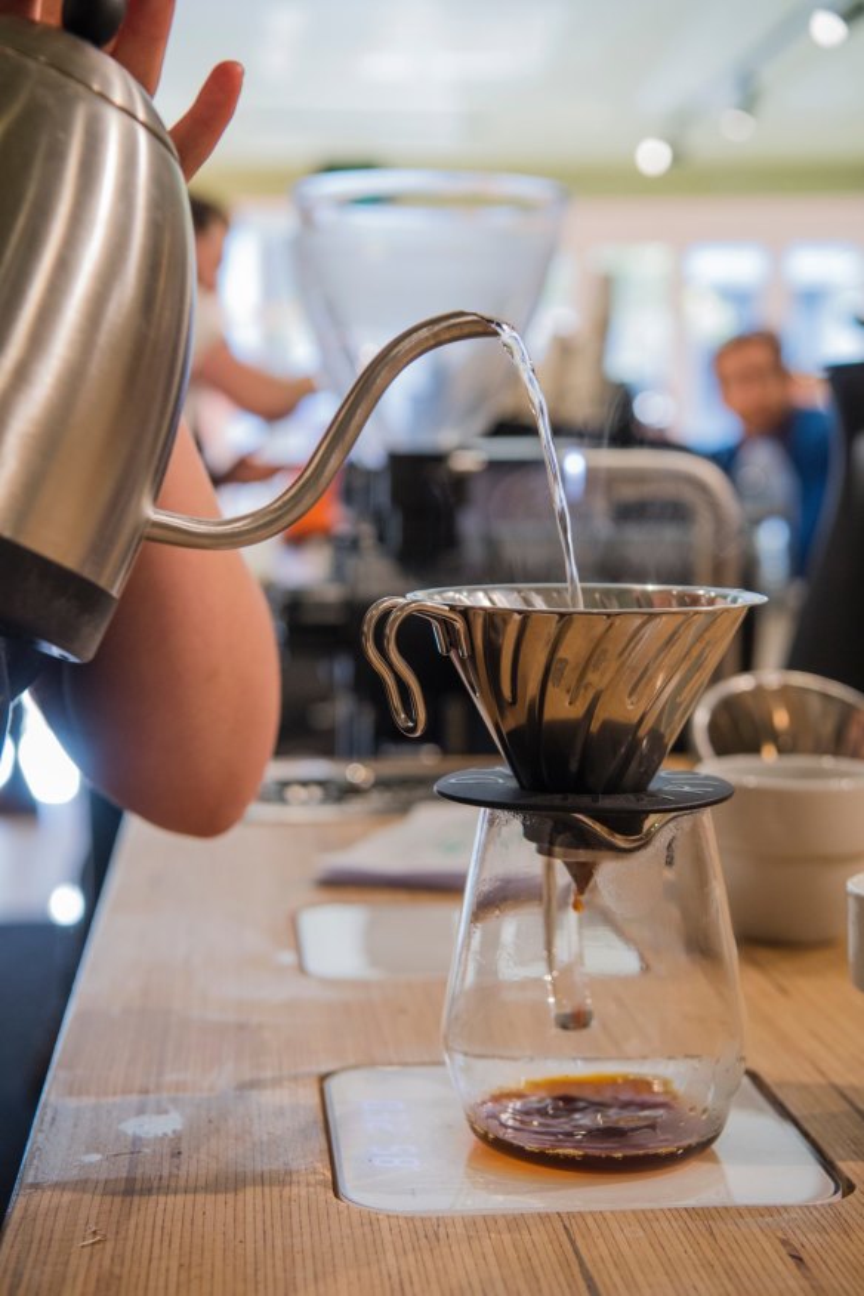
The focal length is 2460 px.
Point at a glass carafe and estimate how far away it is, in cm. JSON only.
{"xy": [595, 994], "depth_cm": 86.2}
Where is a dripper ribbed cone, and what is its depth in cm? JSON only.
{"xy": [571, 673], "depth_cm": 80.2}
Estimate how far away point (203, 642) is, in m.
1.115
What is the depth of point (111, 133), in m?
0.721
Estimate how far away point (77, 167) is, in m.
0.708
